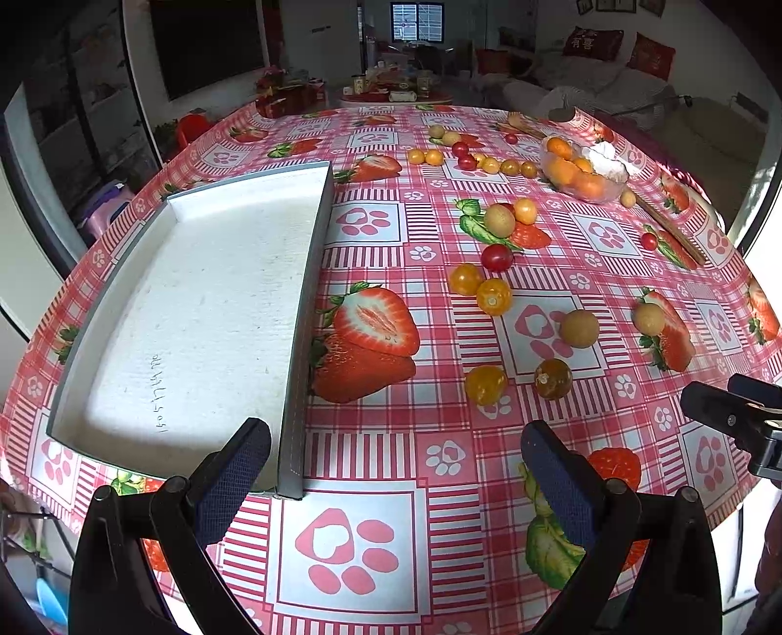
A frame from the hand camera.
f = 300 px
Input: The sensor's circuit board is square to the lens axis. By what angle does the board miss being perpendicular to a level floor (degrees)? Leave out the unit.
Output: 52
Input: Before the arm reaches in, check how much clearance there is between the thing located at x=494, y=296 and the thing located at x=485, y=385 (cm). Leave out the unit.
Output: 4.3
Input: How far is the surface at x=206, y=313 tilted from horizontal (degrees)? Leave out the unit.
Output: 1
